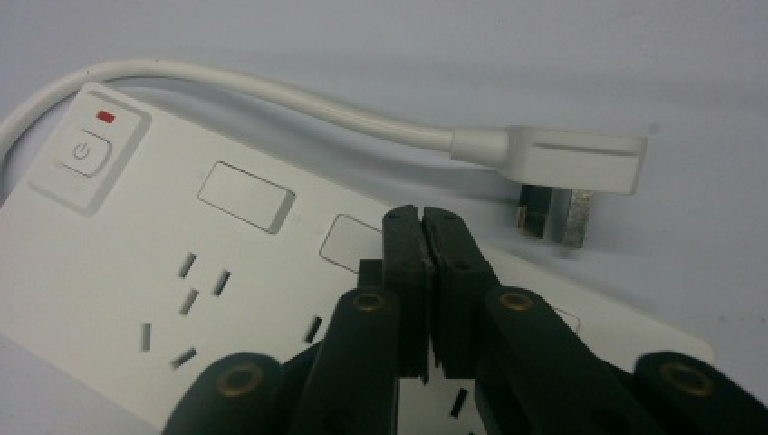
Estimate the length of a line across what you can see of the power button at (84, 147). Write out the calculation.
Physical size ≈ 1.2 cm
Endpoints: (74, 169), (91, 135)
Apparent size = √((91 − 74)² + (169 − 135)²) = 38 px
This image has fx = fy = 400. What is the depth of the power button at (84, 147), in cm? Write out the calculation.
Depth = focal length × physical size ÷ apparent size = 400 × 1.2 ÷ 38 = 12.6 cm
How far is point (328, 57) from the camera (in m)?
0.16
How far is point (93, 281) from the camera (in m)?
0.12
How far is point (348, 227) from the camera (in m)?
0.12
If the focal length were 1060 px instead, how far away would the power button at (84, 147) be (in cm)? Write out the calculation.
Depth = focal length × physical size ÷ apparent size = 1060 × 1.2 ÷ 38 = 33.5 cm
